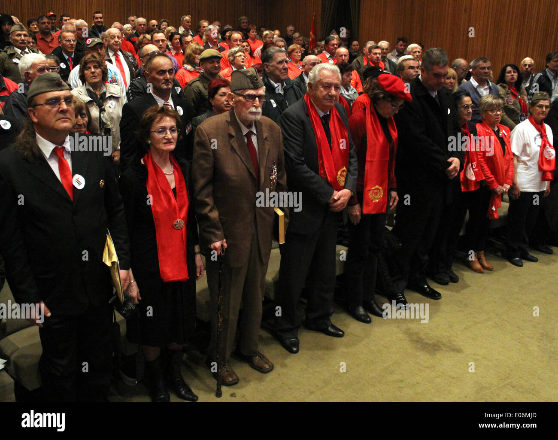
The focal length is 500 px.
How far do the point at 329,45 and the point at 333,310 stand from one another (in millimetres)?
4103

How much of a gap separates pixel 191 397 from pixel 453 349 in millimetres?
1794

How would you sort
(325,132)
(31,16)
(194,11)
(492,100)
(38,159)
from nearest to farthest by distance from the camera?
(38,159) < (325,132) < (492,100) < (31,16) < (194,11)

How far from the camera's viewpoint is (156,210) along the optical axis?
253 centimetres

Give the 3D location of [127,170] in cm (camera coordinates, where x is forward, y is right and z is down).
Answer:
(253, -77, -25)

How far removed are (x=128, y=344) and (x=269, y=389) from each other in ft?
2.80

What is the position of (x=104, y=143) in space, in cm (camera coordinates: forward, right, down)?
(252, -89, -39)

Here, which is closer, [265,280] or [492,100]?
[265,280]

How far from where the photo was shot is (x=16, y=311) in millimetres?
2168

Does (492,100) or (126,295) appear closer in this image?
(126,295)

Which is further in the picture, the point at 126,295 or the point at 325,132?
the point at 325,132

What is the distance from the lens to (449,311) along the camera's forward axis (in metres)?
3.90

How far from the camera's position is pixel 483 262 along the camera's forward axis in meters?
4.76

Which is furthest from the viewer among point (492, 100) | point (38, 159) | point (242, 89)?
point (492, 100)

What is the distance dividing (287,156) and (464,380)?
5.80ft

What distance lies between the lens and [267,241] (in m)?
2.94

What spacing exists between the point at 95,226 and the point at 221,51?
6.31 metres

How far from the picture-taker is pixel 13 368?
99.9 inches

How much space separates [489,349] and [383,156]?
152cm

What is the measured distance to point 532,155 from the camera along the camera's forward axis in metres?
4.83

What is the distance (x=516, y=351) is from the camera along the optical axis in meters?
3.37

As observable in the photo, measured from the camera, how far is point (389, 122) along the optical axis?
3.60 meters

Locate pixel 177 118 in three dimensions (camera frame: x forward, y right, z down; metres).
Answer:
(2.57, -0.52, -0.53)
